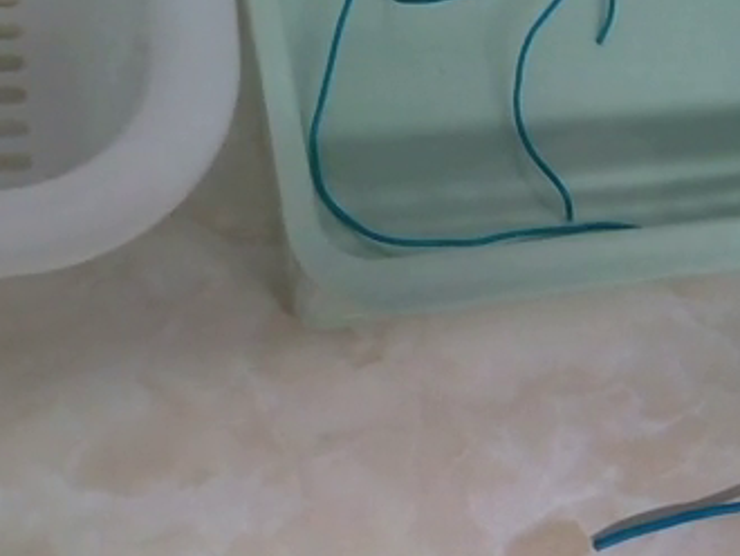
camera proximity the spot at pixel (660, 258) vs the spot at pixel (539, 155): spot at pixel (660, 258)
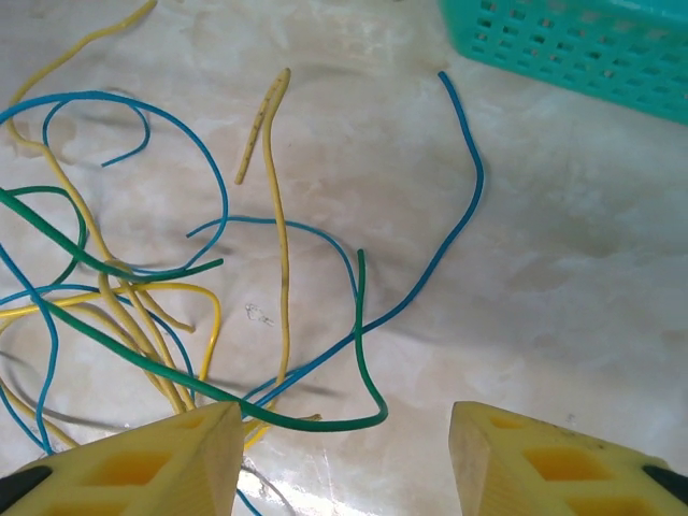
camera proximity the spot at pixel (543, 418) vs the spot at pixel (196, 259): spot at pixel (543, 418)
